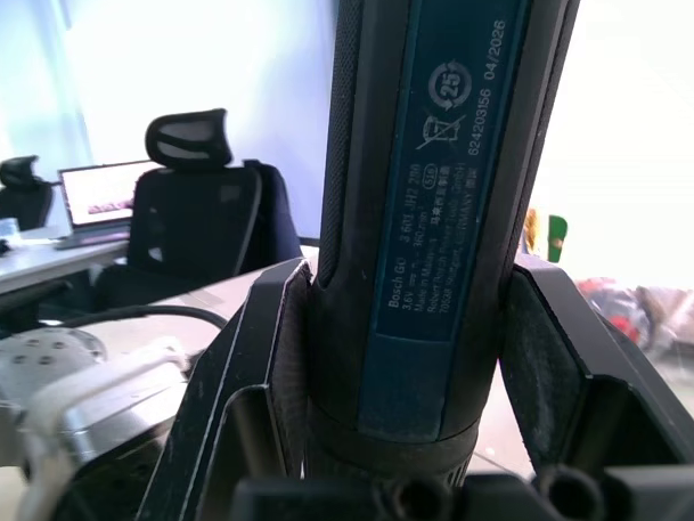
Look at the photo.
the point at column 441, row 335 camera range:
2.9 inches
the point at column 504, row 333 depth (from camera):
3.3 inches
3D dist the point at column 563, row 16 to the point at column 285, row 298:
2.3 inches
